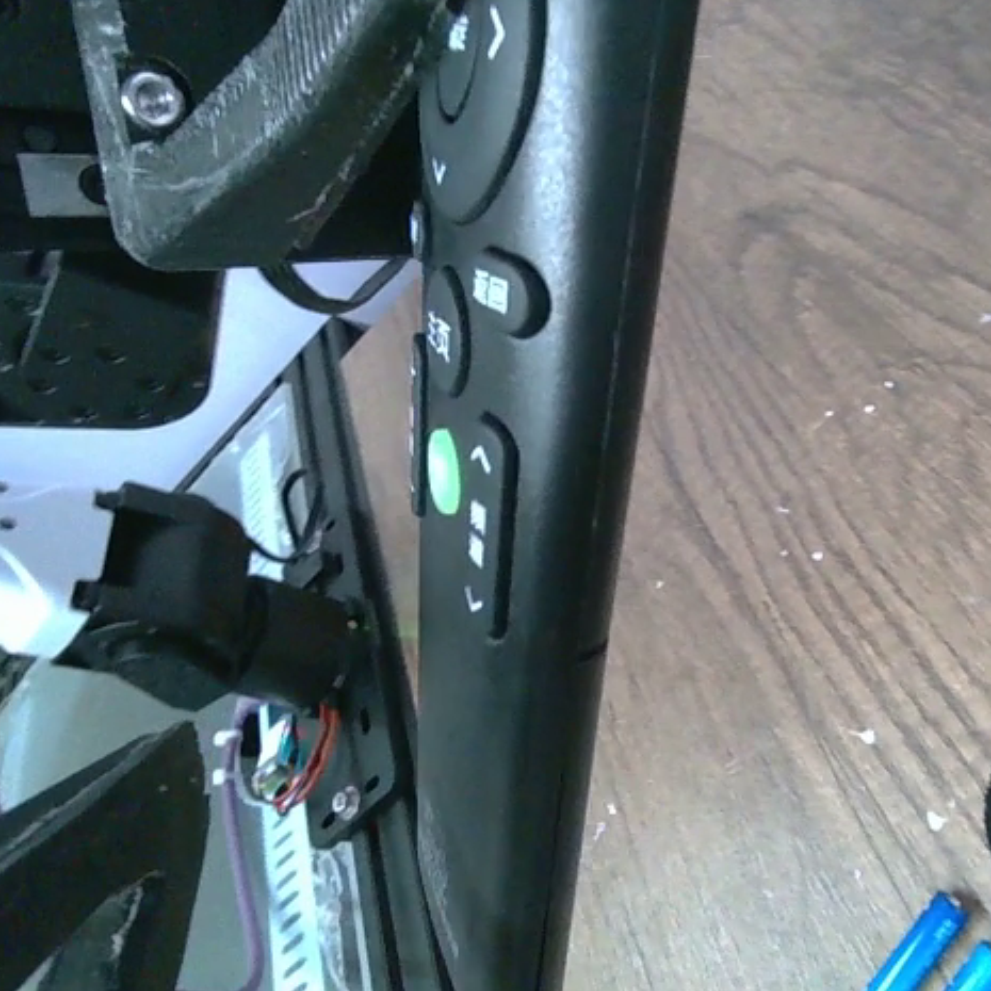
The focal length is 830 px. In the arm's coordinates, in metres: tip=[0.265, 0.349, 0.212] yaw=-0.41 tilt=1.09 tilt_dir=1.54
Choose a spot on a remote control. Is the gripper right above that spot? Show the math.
Remote control: pixel (555, 99)
Where the gripper would land: (627, 783)
Error right in the image ≈ 0.033 m (measured parallel to the ground, though from here the point appears left of the landing spot)
Error up in the image ≈ 0.035 m
Image right, in the arm's axes = (cos(yaw), sin(yaw)) = (cos(-0.41), sin(-0.41)) = (0.917, -0.399)
Image up, in the arm's axes = (-sin(yaw), cos(yaw)) = (0.399, 0.917)
Move = error right · image right + error up · image up = 0.033 · (0.917, -0.399) + 0.035 · (0.399, 0.917) = (0.044, 0.019) m
Target = tip + move = (0.265, 0.349) + (0.044, 0.019) = (0.309, 0.368) m
Length of the move = √(0.044² + 0.019²) = 0.048 m
Lined up (within 0.02 m)? 0.048 ≥ 0.02, so no
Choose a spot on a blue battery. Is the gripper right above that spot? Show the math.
Blue battery: pixel (943, 919)
Where the gripper would land: (627, 783)
Error right in the image ≈ -0.024 m (measured parallel to the ground, though from here the point appears right of the landing spot)
Error up in the image ≈ -0.005 m
Image right, in the arm's axes = (cos(yaw), sin(yaw)) = (cos(-0.41), sin(-0.41)) = (0.917, -0.399)
Image up, in the arm's axes = (-sin(yaw), cos(yaw)) = (0.399, 0.917)
Move = error right · image right + error up · image up = -0.024 · (0.917, -0.399) + (-0.005) · (0.399, 0.917) = (-0.024, 0.005) m
Target = tip + move = (0.265, 0.349) + (-0.024, 0.005) = (0.241, 0.354) m
Length of the move = √((-0.024)² + 0.005²) = 0.025 m
Lined up (within 0.02 m)? 0.025 ≥ 0.02, so no
